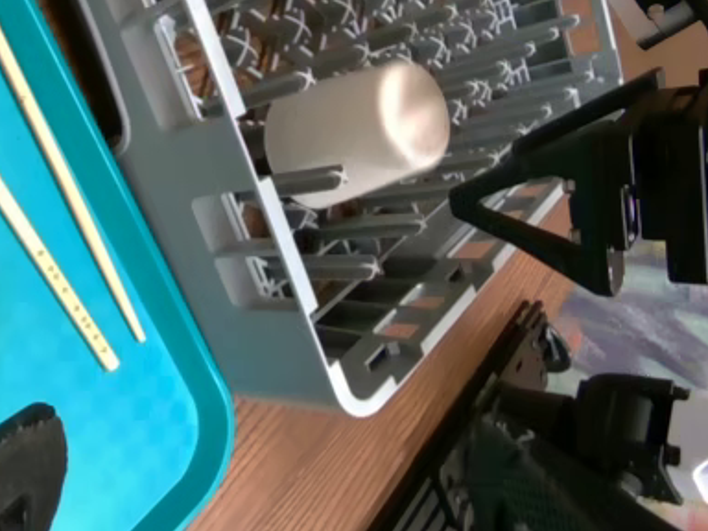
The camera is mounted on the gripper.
Work out whether, in its camera frame, the gripper shifts up or down to point straight at the grey dish rack at (x=277, y=21).
Up.
The grey dish rack at (x=277, y=21), left or right of the fingertips, and how much?
0.005 m to the right.
What's the depth to the grey dish rack at (x=277, y=21)?
0.383 m.
